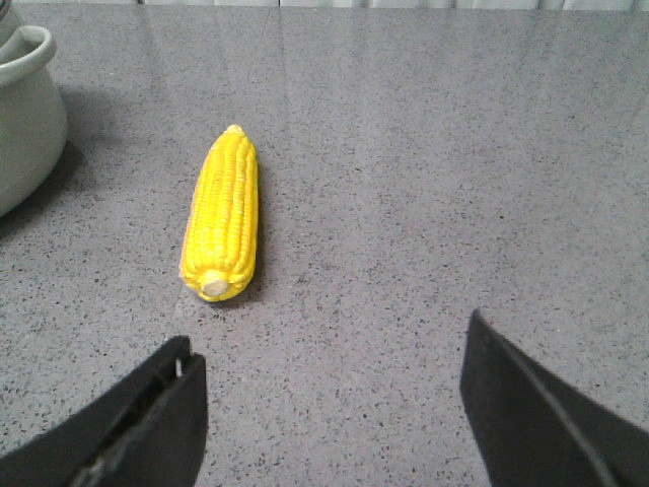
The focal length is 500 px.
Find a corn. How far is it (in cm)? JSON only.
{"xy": [217, 261], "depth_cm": 31.0}
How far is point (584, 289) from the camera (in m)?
0.346
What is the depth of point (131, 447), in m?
0.079
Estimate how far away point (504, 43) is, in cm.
61.6
